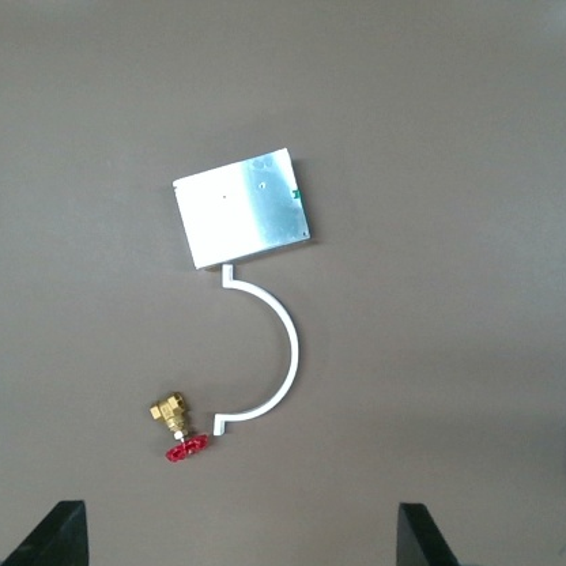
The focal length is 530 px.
The estimated distance from the silver plate at (241, 210) to the white curved strip at (230, 282) is 0.081m.
The width across the silver plate works out to 0.132m.
Relative to the camera, the white curved strip sits at a depth of 0.597m.
